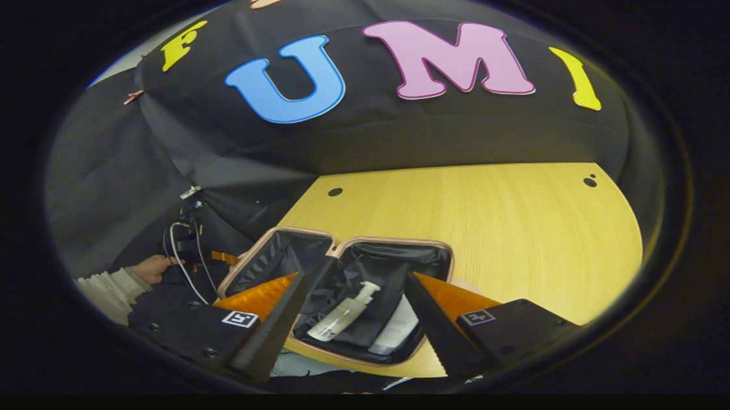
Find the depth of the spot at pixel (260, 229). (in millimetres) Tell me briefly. Somewhere near 772 mm.
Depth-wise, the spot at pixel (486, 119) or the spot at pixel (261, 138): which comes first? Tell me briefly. the spot at pixel (486, 119)
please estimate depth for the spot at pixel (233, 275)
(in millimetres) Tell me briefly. Maybe 344 mm.
